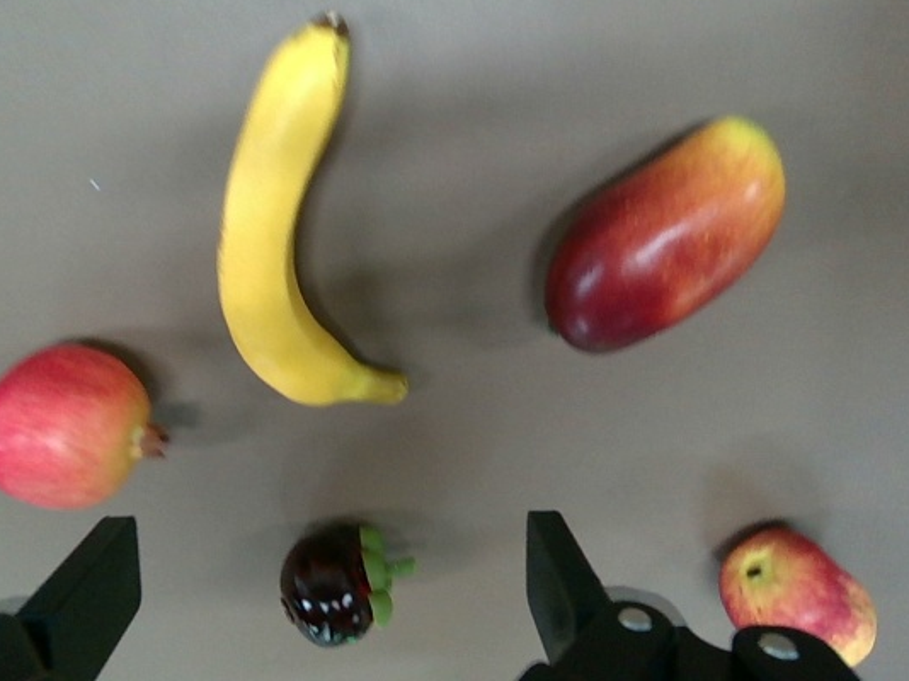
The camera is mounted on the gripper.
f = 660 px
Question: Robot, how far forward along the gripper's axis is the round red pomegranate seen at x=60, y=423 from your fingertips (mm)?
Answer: 130 mm

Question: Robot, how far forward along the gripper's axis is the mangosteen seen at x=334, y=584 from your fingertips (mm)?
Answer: 179 mm

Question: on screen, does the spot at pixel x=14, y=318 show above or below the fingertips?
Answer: above

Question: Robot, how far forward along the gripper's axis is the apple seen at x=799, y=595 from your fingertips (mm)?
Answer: 173 mm

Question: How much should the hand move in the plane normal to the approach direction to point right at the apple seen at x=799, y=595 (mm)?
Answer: right by 233 mm, down by 120 mm

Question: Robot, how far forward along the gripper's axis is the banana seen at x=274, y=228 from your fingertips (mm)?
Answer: 137 mm

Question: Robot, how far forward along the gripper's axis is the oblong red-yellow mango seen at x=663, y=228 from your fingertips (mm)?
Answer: 114 mm

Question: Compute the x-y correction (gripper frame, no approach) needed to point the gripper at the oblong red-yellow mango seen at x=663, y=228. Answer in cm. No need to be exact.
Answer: right by 13 cm, up by 7 cm

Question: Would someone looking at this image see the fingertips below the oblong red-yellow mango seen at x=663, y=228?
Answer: yes

